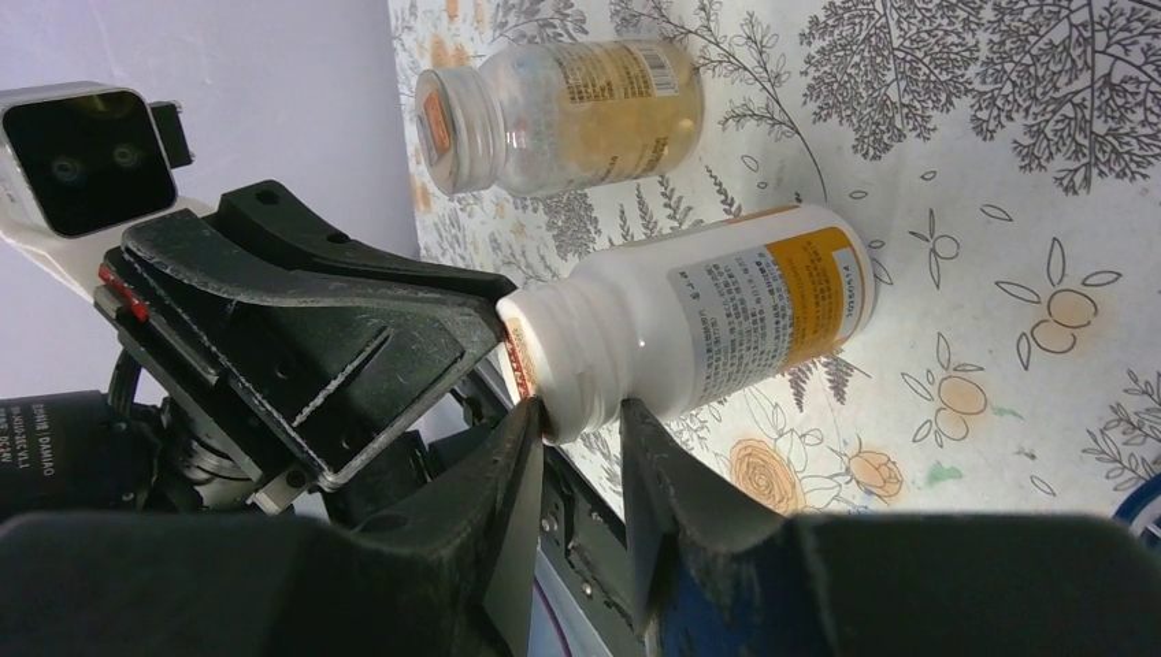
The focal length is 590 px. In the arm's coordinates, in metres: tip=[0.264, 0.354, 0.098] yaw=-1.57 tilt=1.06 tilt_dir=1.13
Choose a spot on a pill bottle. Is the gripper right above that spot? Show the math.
Pill bottle: at (570, 117)
Spot straight below the gripper: (835, 316)
Error right in the picture ≈ -0.070 m
Error up in the picture ≈ 0.058 m
Picture right, in the arm's axes = (cos(yaw), sin(yaw)) = (cos(-1.57), sin(-1.57)) = (0.001, -1.000)
Picture up, in the arm's axes = (-sin(yaw), cos(yaw)) = (1.000, 0.001)
Move = error right · picture right + error up · picture up = -0.070 · (0.001, -1.000) + 0.058 · (1.000, 0.001) = (0.058, 0.070) m
Goal = tip + move = (0.264, 0.354) + (0.058, 0.070) = (0.322, 0.424) m
Distance to move = √(0.058² + 0.070²) = 0.091 m
Lined up (within 0.02 m)? 0.091 ≥ 0.02, so no
